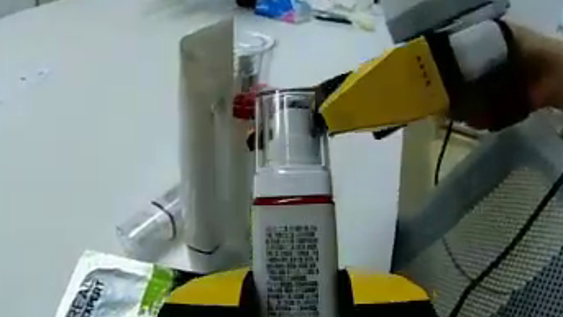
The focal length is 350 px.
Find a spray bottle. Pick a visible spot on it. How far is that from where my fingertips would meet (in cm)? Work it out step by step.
Where the fingertips would meet: pixel (277, 257), depth ≈ 12.4 cm
Spray bottle: pixel (294, 224), depth ≈ 11.2 cm
Forward = object depth - fingertip depth = 11.2 - 12.4 = -1.2 cm
Right of the fingertips ≈ 0.6 cm
Down from the fingertips ≈ -1.7 cm
Straight-line distance = sqrt(forward^2 + right^2 + down^2) = sqrt((-1.2)^2 + 0.6^2 + (-1.7)^2) = 2.2 cm
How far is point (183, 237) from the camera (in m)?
0.274
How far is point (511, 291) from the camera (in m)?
0.165
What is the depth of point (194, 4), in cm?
96.5
